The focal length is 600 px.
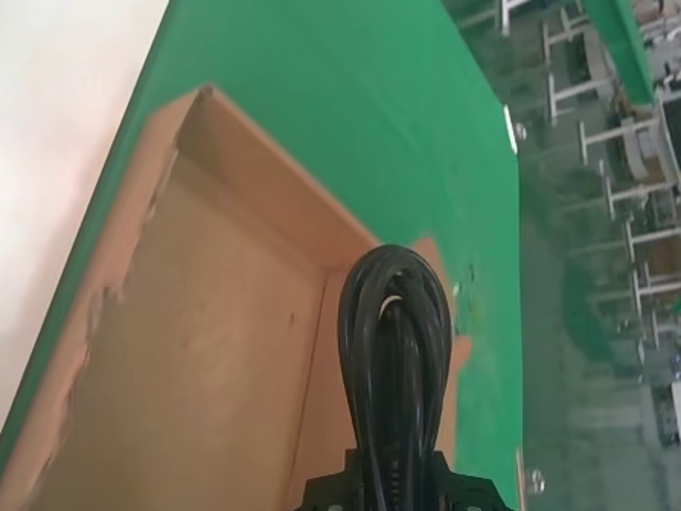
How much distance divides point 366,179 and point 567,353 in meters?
3.725

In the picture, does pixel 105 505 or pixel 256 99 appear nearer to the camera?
pixel 105 505

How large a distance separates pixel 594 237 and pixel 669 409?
162.7 centimetres

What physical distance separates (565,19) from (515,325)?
15.692 ft

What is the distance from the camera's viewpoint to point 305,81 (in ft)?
1.578

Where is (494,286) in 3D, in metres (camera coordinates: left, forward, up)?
(-0.189, 0.727, -0.038)

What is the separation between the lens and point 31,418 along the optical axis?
239 millimetres

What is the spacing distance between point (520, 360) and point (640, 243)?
5118 mm

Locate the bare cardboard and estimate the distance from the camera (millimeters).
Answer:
(180, 339), 324 millimeters

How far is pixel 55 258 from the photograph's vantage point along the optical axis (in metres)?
0.276

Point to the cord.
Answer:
(396, 356)

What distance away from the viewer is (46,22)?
0.301 metres

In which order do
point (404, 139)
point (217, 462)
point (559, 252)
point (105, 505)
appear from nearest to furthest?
point (105, 505), point (217, 462), point (404, 139), point (559, 252)

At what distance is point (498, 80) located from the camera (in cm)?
406.9

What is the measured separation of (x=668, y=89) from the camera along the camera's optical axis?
4740 millimetres

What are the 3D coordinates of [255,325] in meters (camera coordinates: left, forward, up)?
(0.053, 0.375, -0.044)

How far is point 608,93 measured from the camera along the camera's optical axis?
4.858 metres

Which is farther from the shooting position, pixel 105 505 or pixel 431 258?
pixel 431 258

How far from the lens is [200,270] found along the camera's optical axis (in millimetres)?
347
